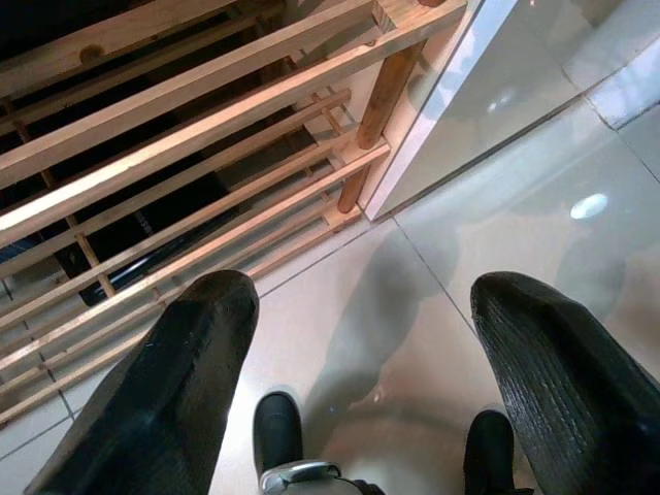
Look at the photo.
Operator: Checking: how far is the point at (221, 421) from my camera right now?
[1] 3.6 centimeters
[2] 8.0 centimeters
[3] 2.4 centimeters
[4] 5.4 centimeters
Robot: 2
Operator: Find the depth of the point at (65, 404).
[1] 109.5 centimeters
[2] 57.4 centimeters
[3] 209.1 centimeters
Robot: 2
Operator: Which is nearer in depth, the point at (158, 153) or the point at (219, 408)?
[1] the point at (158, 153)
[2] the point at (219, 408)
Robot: 2
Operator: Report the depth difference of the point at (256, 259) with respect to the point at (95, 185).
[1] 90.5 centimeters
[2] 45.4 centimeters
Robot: 2
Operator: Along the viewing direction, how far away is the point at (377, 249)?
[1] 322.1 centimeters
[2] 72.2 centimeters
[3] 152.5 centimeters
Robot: 2
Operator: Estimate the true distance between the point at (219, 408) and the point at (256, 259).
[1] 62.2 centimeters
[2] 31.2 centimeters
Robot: 1
